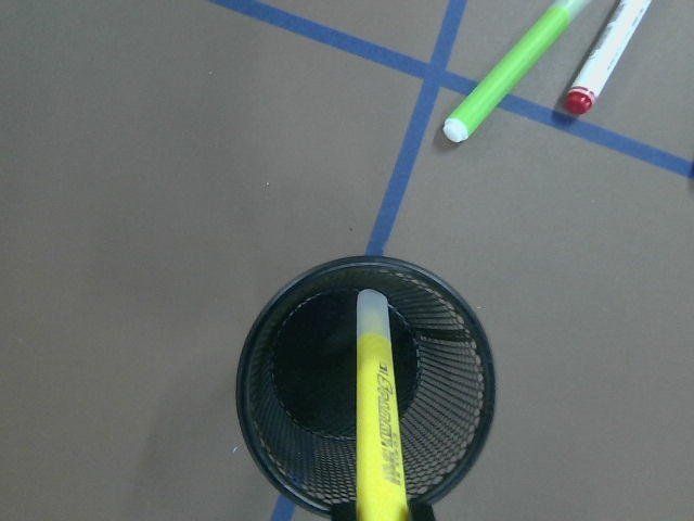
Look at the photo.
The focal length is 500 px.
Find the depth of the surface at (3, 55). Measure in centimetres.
Roughly 26.7 centimetres.
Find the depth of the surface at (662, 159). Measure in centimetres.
Roughly 29.5 centimetres.
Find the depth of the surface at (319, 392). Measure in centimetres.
Roughly 26.3 centimetres.
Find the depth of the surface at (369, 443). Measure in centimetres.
Roughly 16.0 centimetres.
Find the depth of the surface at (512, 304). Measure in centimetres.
Roughly 27.8 centimetres.
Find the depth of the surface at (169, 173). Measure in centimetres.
Roughly 26.9 centimetres.
